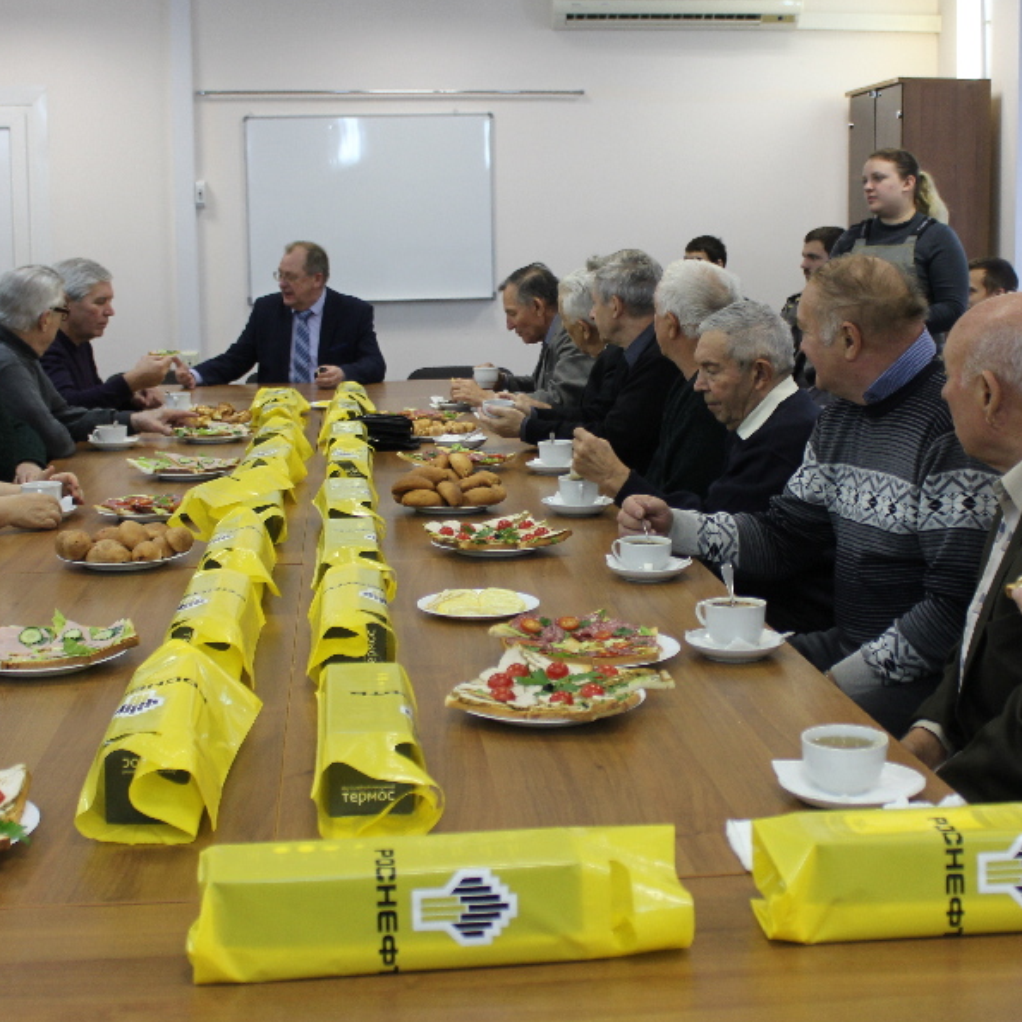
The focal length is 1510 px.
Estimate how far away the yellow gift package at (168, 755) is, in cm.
155.1
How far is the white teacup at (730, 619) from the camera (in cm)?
221.5
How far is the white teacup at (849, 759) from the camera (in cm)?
160.9
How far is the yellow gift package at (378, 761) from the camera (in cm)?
152.6
